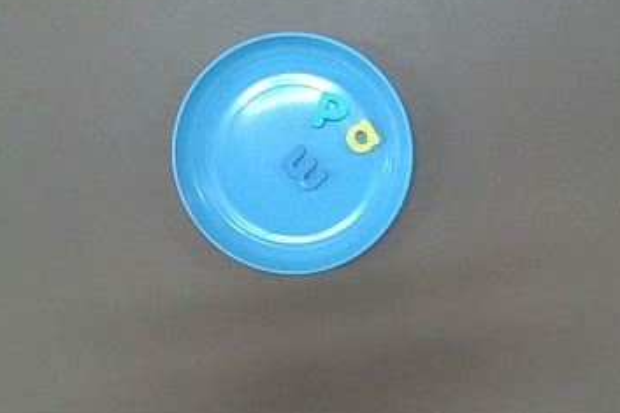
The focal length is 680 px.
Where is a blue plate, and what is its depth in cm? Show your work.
Position in the image: (290, 139)
Edge pixels: (292, 34), (292, 273)
Size in the image = 273 - 34 = 239 px
Real size ≈ 19.7 cm
Depth = focal length · real size / size in the image = 680 · 19.7 / 239 = 56.1 cm
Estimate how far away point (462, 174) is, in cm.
58.7
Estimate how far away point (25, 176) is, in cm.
58.4
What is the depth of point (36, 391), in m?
0.619
